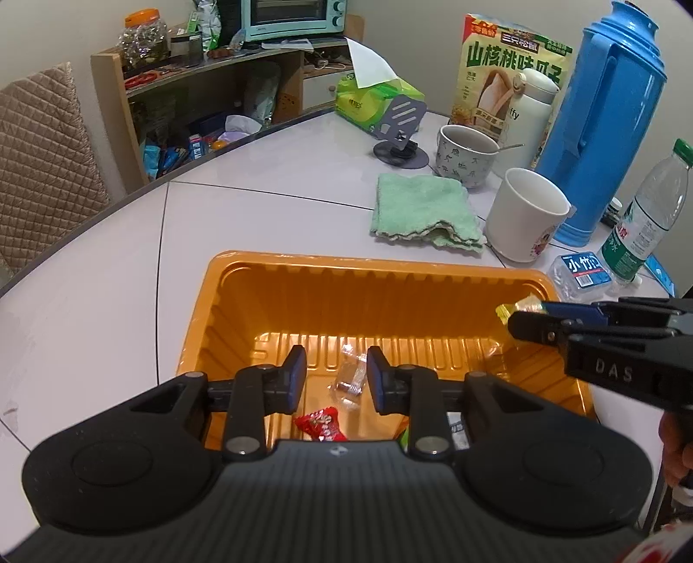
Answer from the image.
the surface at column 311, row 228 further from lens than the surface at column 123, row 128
no
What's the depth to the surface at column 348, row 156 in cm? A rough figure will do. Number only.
45
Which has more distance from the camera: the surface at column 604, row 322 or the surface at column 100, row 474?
surface at column 604, row 322
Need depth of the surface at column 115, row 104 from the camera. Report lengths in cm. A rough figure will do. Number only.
60
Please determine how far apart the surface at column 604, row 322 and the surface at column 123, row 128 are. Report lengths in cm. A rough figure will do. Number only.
97
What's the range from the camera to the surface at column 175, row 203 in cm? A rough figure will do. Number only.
36
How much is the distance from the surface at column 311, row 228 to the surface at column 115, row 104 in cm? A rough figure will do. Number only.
71
